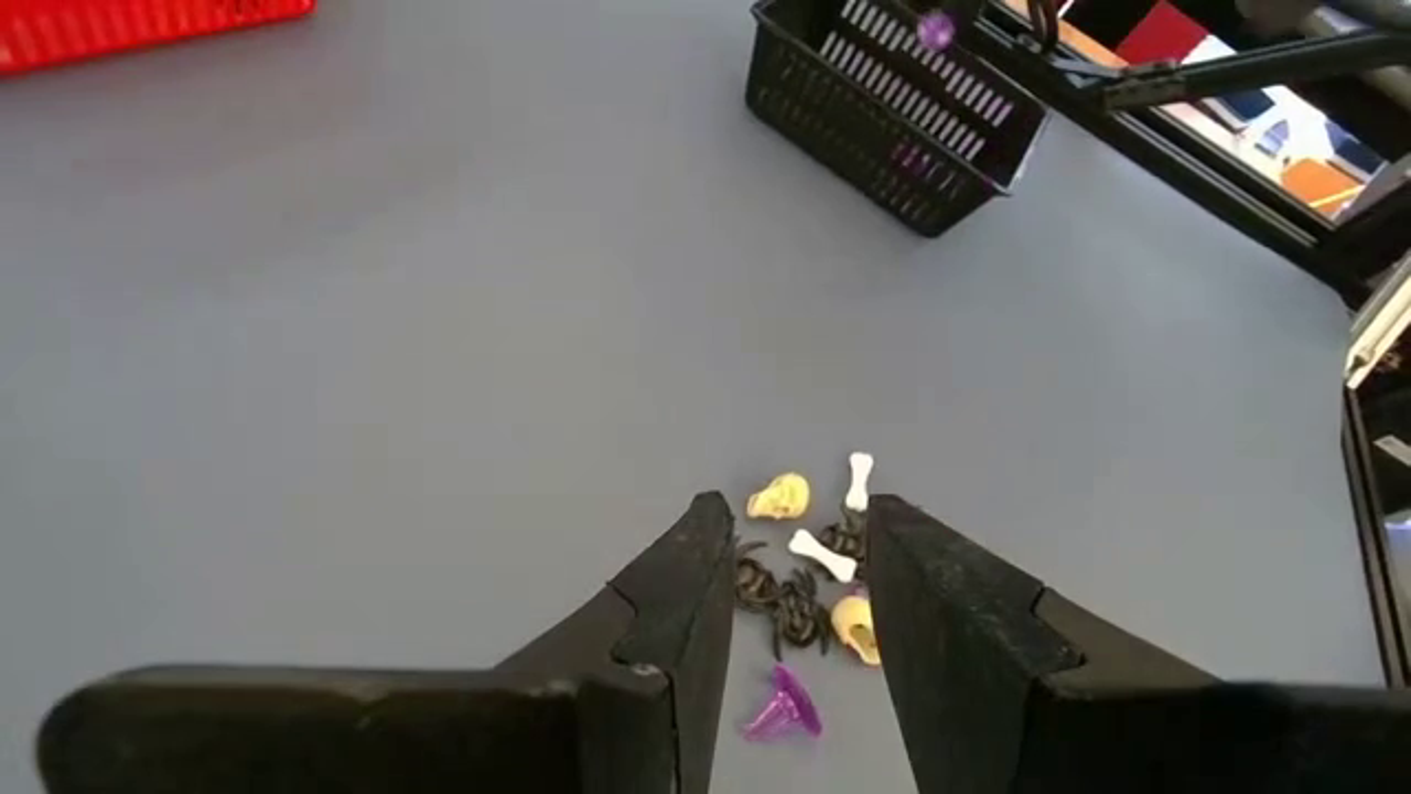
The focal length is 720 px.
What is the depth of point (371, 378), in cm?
23.3
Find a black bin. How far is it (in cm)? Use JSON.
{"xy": [849, 109], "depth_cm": 34.9}
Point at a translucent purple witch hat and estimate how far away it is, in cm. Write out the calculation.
Location: (785, 713)
Edge pixels: (768, 703), (822, 730)
Size in pixels = √((822 − 768)² + (730 − 703)²) = 60 px
True size ≈ 1.8 cm
Distance from the camera = focal length × true size / size in pixels = 720 × 1.8 / 60 = 21.6 cm
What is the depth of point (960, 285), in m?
0.372
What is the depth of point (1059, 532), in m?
0.306
